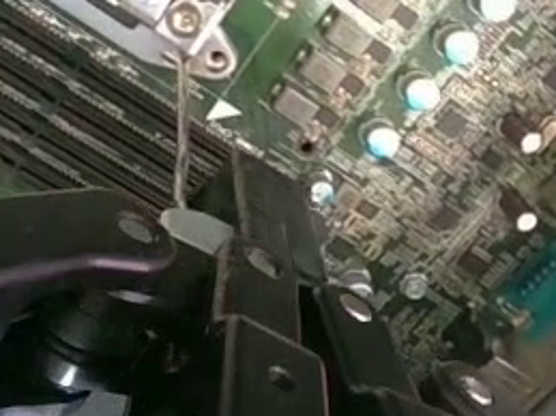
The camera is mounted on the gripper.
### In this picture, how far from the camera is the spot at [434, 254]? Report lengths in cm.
It's 24.2 centimetres away.

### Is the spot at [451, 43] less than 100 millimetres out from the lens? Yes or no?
No

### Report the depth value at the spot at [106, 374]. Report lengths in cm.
About 10.8 centimetres.

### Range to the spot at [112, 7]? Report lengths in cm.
Maybe 20.0 centimetres.

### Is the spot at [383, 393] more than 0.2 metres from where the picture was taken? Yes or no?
No

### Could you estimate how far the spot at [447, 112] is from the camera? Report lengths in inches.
Looks like 8.8 inches.

